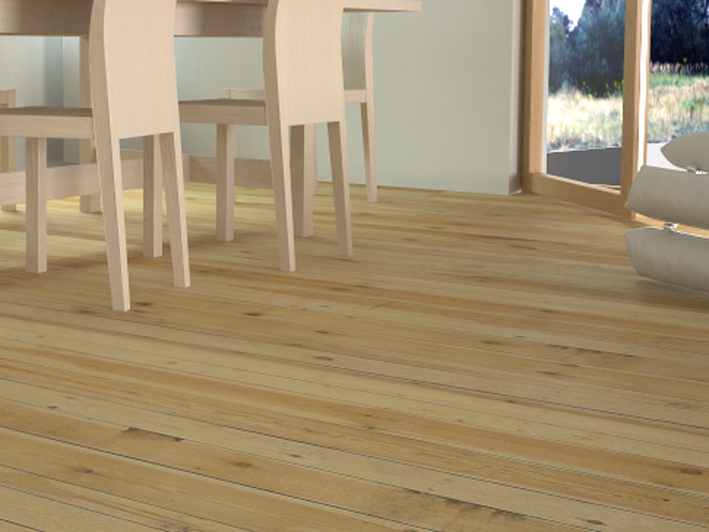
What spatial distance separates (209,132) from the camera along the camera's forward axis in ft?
19.8

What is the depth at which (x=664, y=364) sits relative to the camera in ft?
8.42

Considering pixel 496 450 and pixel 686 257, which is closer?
pixel 496 450

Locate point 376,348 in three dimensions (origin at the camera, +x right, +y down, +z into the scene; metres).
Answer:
(0.04, 0.16, 2.63)

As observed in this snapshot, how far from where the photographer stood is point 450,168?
546 cm

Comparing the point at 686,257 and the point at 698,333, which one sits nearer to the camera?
the point at 698,333

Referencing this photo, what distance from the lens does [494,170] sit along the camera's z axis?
5.37 m

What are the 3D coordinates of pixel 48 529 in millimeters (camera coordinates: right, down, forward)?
(-381, 328, 1627)

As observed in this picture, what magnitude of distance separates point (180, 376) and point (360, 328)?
0.55 m

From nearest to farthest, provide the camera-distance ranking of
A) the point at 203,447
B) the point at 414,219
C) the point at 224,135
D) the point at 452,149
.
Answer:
the point at 203,447, the point at 224,135, the point at 414,219, the point at 452,149

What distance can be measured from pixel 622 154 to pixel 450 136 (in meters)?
1.01

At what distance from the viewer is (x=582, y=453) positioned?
6.57 feet

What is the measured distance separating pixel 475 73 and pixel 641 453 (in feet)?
11.5

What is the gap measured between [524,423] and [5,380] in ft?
2.99

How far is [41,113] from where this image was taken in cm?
301

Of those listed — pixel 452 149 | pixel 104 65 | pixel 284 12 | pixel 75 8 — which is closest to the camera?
pixel 104 65

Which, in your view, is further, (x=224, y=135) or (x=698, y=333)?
(x=224, y=135)

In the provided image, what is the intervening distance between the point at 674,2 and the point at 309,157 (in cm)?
2735

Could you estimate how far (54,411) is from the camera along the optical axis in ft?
6.99

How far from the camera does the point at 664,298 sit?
10.6 feet

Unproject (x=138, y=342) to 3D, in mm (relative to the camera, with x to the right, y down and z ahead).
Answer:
(-439, 155, 2627)

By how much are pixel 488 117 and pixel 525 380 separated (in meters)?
3.05

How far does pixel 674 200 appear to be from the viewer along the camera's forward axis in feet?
10.6
